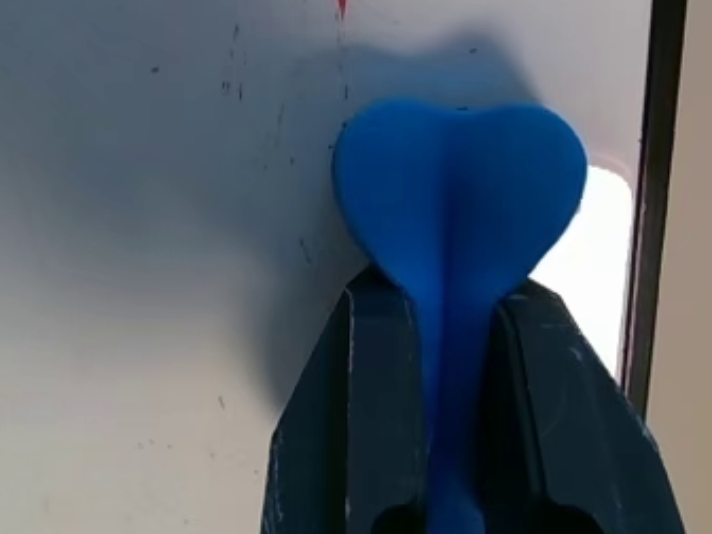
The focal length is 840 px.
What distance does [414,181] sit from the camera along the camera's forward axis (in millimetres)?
110

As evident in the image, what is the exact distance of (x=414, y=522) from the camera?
7.8cm

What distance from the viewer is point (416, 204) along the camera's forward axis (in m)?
0.110

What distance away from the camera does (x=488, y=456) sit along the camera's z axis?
10.3 centimetres

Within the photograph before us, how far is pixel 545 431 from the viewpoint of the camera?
0.282 ft

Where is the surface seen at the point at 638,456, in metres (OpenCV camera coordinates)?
(0.029, 0.019, 0.085)

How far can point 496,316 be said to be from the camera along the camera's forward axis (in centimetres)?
10.6

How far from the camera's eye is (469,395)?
11.0 cm

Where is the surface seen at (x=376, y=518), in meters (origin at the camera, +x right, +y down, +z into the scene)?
(0.002, 0.022, 0.075)

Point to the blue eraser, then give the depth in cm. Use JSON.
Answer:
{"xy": [456, 179], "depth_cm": 11.0}

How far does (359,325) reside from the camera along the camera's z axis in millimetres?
99
